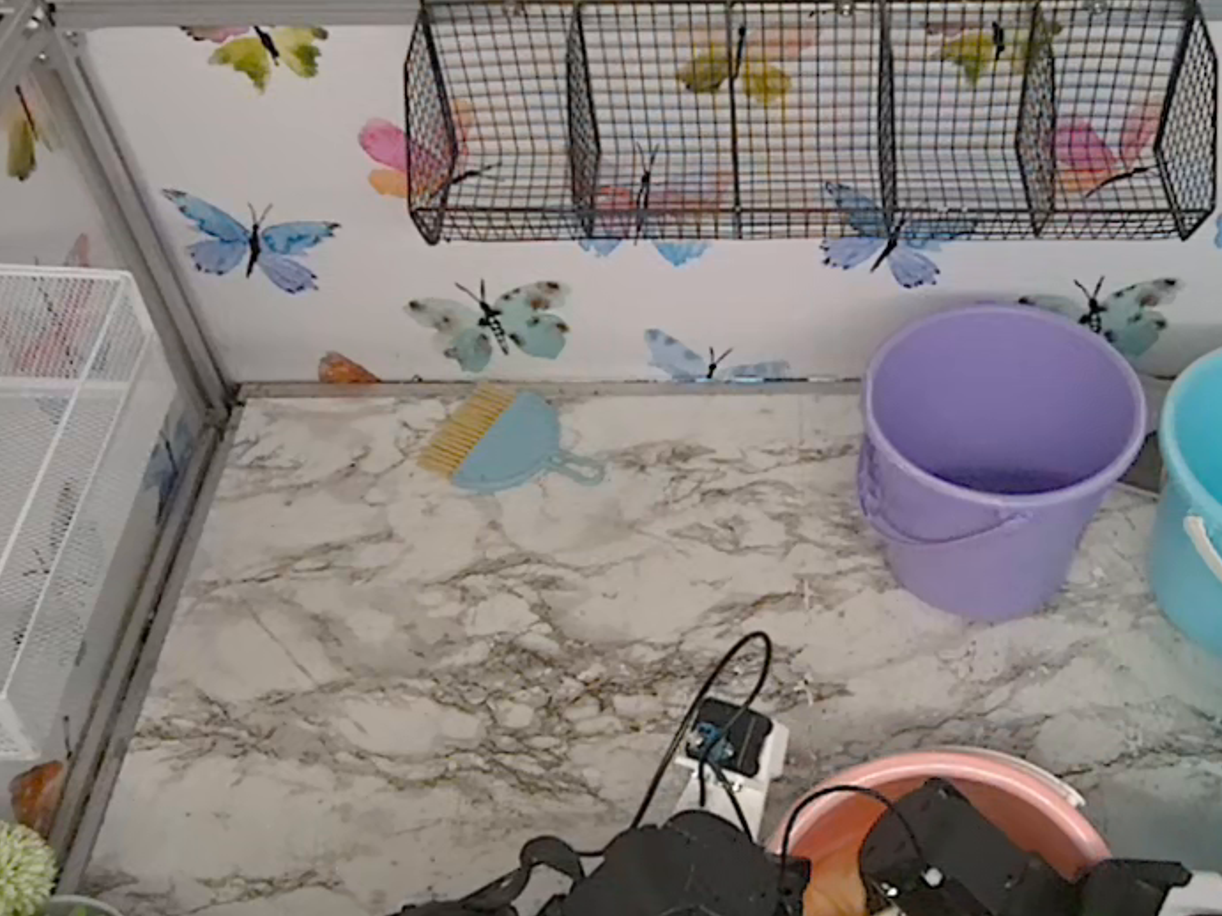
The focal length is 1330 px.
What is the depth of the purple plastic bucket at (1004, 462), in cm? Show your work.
Edges: (994, 621), (1014, 302)
True span: about 25.7 cm
Apparent span = sqrt((1014 - 994)^2 + (621 - 302)^2) = 320 px
Distance from the camera = focal length * true span / apparent span = 1330 * 25.7 / 320 = 106.8 cm
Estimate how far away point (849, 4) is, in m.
0.94
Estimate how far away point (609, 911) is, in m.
0.52
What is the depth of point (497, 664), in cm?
104.9
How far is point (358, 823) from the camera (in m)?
0.96
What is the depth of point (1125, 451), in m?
0.96
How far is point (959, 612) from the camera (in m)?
1.07
